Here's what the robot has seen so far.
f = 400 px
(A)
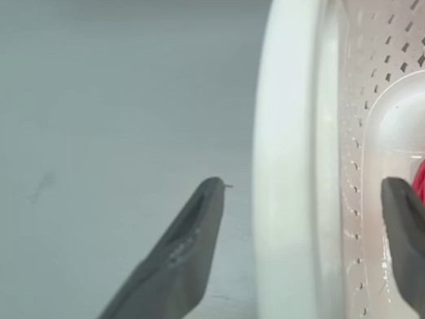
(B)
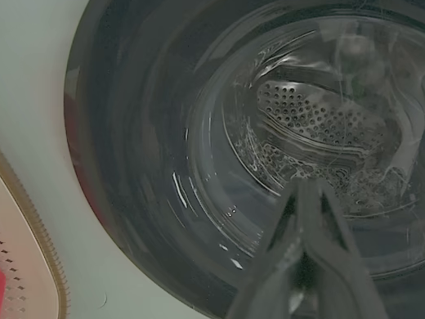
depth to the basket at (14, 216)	471 millimeters
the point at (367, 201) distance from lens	417 millimeters
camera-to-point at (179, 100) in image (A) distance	289 millimeters
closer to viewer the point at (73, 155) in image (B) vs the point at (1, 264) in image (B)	the point at (73, 155) in image (B)
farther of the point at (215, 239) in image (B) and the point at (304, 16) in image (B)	the point at (215, 239) in image (B)
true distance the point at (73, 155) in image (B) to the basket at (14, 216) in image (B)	122 millimeters
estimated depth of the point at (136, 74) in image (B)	355 millimeters
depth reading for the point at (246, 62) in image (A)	281 millimeters
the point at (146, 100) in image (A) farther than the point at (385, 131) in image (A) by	102 millimeters
